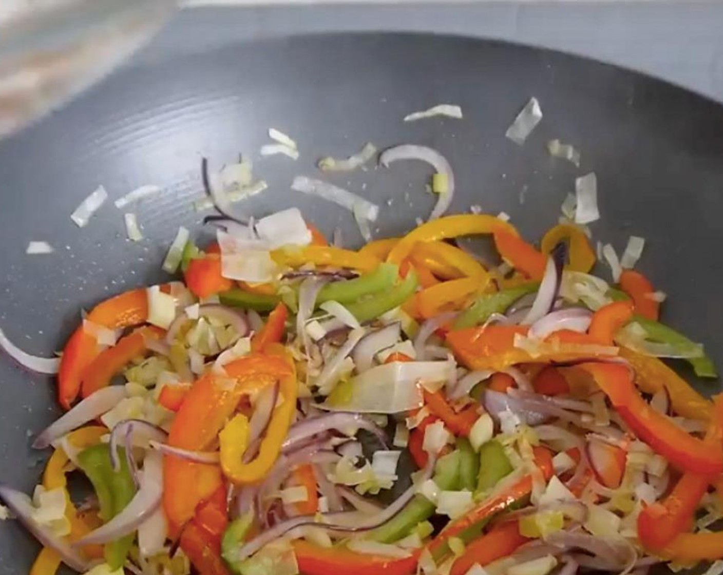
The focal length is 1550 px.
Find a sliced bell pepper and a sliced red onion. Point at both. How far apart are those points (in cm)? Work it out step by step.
Sliced bell pepper: pixel (207, 429), depth ≈ 50.3 cm
Sliced red onion: pixel (331, 518), depth ≈ 49.7 cm
Difference across the image ≈ 4.9 cm
Depth difference = 50.3 - 49.7 = 0.6 cm
Total distance = √(difference across the image² + depth difference²) = √(4.9² + 0.6²) = 4.9 cm
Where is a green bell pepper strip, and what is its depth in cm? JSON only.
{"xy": [110, 494], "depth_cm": 50.0}
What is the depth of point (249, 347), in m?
0.525
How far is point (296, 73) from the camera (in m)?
0.561
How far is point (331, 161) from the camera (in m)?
0.568
